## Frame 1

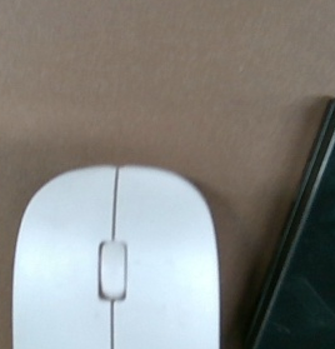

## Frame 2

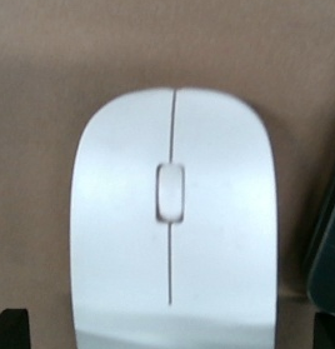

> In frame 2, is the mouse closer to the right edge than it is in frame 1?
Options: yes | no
yes
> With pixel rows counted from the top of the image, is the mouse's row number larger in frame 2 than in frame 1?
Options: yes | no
no
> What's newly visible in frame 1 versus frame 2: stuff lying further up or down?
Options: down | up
up
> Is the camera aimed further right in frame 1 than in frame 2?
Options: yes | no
yes
